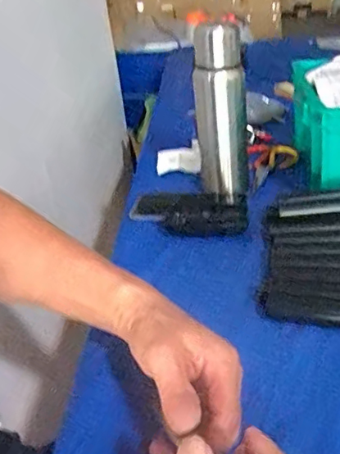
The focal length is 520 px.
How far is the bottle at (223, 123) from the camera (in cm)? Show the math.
Opposite edges: (214, 22), (228, 202)
Actual size ≈ 26.2 cm
Apparent size = √((228 - 214)² + (202 - 22)²) = 181 px
Depth = focal length · actual size / apparent size = 520 · 26.2 / 181 = 75.3 cm
